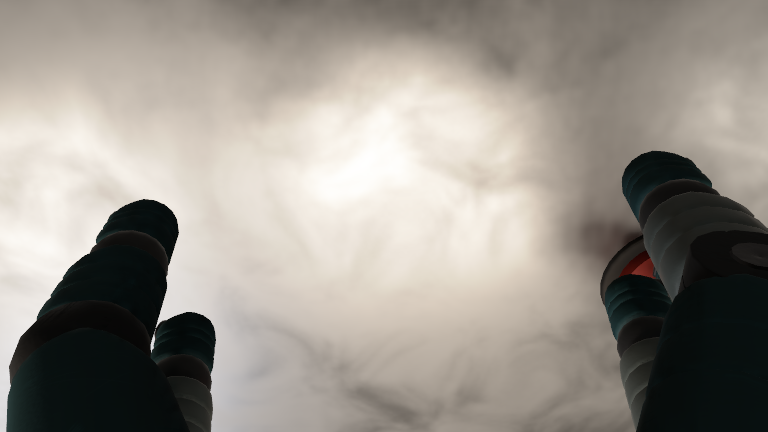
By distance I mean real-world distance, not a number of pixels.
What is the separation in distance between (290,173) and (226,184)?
0.112 feet

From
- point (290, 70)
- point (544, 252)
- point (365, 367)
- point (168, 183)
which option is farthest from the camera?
point (365, 367)

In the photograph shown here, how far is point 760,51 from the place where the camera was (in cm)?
20.8

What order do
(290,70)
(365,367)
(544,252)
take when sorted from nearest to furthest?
(290,70)
(544,252)
(365,367)

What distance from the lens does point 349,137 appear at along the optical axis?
0.737ft

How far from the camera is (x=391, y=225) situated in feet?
0.81

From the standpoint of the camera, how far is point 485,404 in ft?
1.01

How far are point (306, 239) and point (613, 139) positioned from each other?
0.17 m

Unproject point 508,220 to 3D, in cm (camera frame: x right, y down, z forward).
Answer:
(6.7, 0.2, 24.6)

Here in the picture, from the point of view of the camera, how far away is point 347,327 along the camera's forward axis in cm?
27.8

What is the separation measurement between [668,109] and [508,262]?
11.0cm

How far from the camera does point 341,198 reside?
0.785ft

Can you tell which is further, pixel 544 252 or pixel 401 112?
pixel 544 252

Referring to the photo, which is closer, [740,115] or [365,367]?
[740,115]

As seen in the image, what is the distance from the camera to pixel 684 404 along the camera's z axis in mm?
48

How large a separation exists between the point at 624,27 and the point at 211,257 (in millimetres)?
237

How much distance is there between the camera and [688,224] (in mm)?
81

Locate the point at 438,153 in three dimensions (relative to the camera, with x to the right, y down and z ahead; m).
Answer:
(0.027, -0.031, 0.229)

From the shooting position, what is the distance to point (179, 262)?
0.26m

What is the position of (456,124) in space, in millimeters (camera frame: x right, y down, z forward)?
(35, -45, 222)

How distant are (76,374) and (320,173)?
18.0cm

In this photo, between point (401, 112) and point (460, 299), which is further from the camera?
point (460, 299)

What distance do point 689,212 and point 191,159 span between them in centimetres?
21.3
